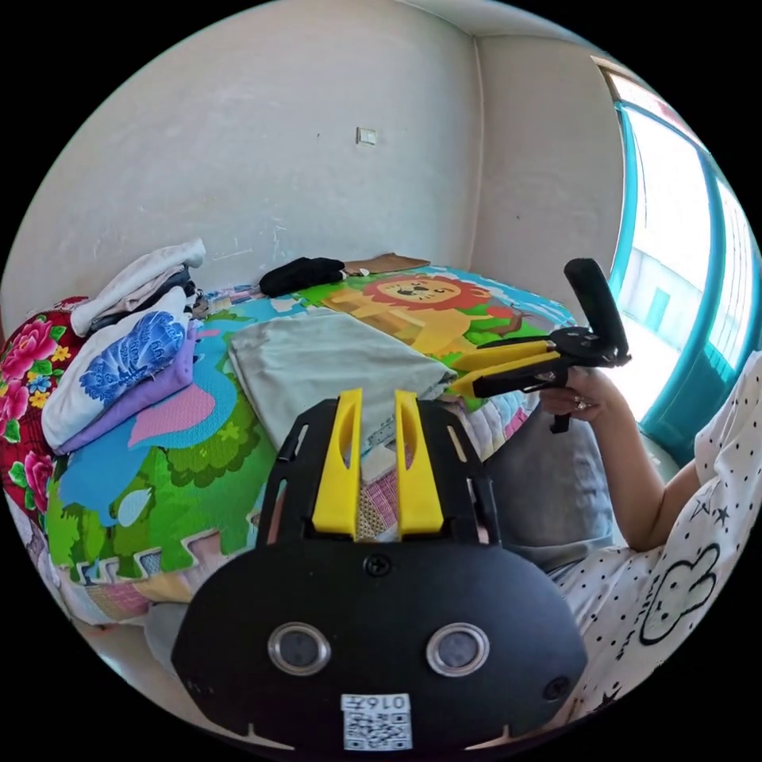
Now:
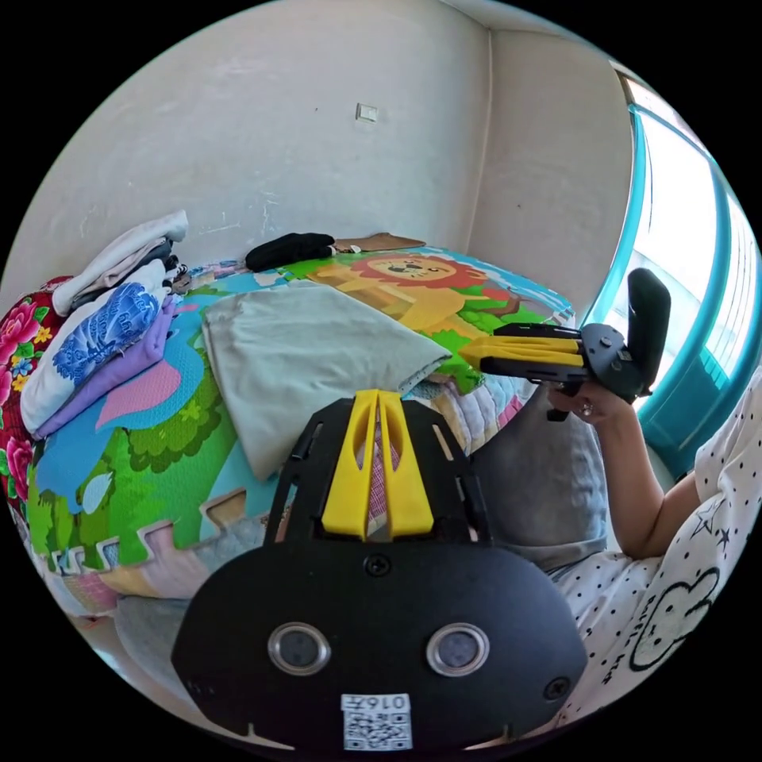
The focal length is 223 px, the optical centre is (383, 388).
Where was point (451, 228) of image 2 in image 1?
[453, 244]
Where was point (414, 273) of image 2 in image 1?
[422, 295]
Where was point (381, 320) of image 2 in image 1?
[395, 345]
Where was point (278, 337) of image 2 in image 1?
[305, 364]
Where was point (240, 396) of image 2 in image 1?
[277, 418]
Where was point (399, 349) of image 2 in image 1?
[414, 373]
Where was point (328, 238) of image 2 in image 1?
[338, 263]
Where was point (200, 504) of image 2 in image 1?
[246, 514]
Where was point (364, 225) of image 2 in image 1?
[370, 246]
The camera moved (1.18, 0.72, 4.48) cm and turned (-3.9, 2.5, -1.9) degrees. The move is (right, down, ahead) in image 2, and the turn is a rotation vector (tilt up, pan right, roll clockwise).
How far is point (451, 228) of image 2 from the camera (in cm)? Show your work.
Match in image 1: (453, 244)
Lens distortion: too large to triangulate
Estimated depth ≈ 162.4 cm
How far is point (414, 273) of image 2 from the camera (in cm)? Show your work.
Match in image 1: (422, 295)
Lens distortion: too large to triangulate
Estimated depth ≈ 64.4 cm
